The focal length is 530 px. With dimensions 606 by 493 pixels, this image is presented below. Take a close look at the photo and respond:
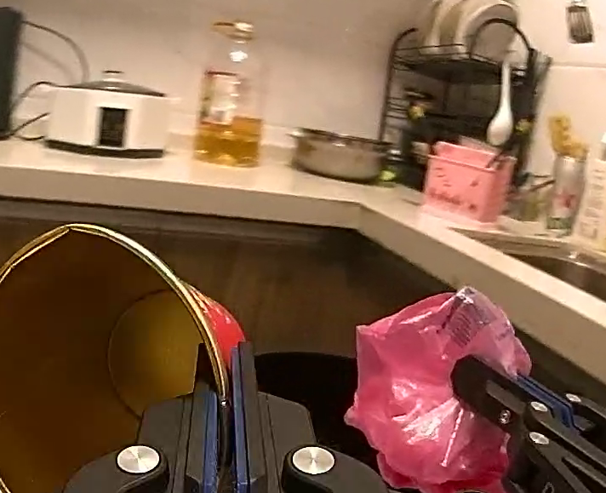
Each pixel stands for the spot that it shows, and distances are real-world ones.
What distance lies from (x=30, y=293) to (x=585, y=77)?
1.29 m

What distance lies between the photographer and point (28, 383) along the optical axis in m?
0.14

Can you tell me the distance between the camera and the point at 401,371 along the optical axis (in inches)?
8.27

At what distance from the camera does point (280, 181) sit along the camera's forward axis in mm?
1050

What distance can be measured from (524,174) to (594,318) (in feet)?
2.71

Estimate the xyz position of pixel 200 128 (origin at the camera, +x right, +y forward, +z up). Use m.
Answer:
(-0.235, 1.170, 0.276)

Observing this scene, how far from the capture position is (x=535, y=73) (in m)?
1.20

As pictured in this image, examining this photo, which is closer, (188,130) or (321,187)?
(321,187)

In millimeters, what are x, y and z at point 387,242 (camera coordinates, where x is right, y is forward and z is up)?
(134, 816, 6)

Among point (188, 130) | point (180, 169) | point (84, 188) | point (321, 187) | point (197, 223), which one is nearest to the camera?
point (84, 188)

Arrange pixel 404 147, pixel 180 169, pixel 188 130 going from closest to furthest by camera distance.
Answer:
1. pixel 180 169
2. pixel 188 130
3. pixel 404 147

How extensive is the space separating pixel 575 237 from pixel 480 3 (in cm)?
59.5

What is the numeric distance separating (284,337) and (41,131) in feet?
2.52

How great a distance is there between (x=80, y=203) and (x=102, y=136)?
247mm

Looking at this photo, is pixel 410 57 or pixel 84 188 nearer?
pixel 84 188

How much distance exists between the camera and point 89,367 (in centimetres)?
15.7

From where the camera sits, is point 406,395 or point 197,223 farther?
point 197,223

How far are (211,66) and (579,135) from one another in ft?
2.94

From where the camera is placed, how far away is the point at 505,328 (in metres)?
0.21

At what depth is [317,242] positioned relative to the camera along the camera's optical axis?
94.2cm

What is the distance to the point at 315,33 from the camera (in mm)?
1399

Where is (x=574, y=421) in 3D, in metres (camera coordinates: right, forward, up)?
(0.105, 0.170, -0.065)

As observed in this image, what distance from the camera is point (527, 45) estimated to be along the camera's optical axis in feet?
3.94
